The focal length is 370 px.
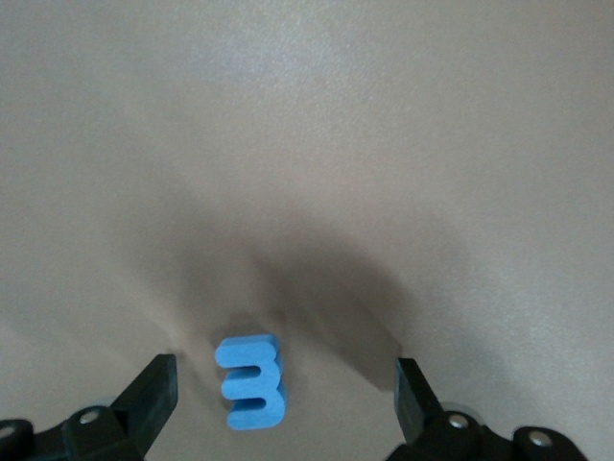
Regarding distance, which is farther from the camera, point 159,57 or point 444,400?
point 444,400

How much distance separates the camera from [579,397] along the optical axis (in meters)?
0.150

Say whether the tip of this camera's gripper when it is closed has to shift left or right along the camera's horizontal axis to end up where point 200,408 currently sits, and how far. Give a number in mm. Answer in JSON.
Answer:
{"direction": "left", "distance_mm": 36}

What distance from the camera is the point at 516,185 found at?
0.136 meters

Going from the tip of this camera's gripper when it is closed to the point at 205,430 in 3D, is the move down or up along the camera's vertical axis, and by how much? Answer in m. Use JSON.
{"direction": "down", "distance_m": 0.022}

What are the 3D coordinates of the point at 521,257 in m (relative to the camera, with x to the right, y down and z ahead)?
(0.081, 0.009, 0.141)

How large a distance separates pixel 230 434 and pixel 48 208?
118 millimetres

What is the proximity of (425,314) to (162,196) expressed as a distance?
11.1 cm

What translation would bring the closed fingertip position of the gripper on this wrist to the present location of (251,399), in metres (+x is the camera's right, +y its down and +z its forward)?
(-0.014, 0.006, -0.010)

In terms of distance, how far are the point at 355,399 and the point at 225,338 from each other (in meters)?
0.059

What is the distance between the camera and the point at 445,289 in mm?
144

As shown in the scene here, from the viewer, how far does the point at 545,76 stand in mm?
130

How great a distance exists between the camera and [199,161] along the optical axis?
5.44 inches

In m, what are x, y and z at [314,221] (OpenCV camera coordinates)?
(0.002, -0.005, 0.141)

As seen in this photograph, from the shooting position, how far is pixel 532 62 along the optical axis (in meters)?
0.129

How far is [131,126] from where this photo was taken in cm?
13.6

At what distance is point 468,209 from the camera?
0.139m

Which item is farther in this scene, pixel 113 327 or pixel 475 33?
pixel 113 327

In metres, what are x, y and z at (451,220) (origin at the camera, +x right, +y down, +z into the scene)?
(0.053, -0.005, 0.139)

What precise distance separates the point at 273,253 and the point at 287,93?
5.9 cm

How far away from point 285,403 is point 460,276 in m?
0.085

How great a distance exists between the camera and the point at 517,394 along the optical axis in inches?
5.94

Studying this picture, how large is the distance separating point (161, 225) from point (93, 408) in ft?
0.214

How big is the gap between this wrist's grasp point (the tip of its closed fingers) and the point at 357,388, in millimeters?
32

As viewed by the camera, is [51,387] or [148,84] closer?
[148,84]
